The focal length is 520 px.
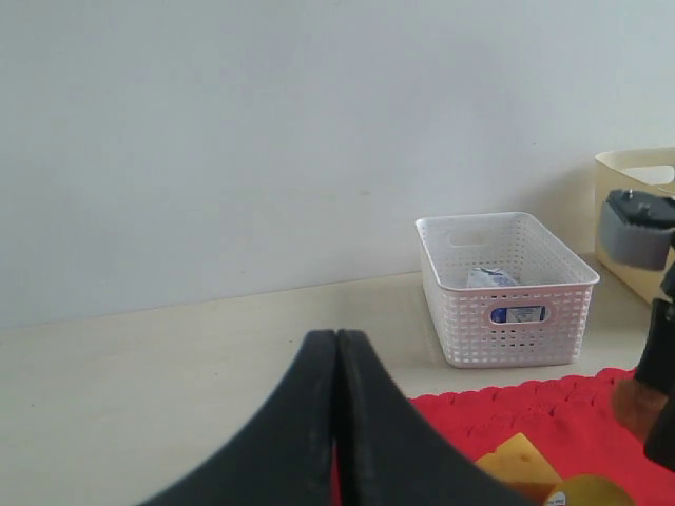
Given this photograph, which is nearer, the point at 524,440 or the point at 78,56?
the point at 524,440

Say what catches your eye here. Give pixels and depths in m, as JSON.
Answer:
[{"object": "white perforated basket", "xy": [506, 290], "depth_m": 0.415}]

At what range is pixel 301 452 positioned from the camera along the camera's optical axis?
0.069 metres

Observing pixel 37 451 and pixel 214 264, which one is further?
pixel 214 264

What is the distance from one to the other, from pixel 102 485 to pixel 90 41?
1.309 ft

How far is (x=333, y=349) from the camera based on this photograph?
103mm

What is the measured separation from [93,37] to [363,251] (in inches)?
14.32

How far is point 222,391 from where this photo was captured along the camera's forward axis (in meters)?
0.455

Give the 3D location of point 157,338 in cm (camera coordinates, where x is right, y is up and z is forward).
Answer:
(-18.8, -11.6, 55.3)

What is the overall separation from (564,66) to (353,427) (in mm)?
592

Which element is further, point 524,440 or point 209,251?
point 209,251

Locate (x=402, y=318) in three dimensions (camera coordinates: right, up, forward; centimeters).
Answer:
(6.9, -9.3, 53.8)

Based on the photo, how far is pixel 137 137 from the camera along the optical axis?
21.70 inches

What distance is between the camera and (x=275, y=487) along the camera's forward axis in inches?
2.38

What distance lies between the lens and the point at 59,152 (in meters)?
0.548

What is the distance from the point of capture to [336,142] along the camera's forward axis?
57.6cm

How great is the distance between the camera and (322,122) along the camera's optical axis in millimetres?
566

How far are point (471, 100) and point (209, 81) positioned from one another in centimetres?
28.4
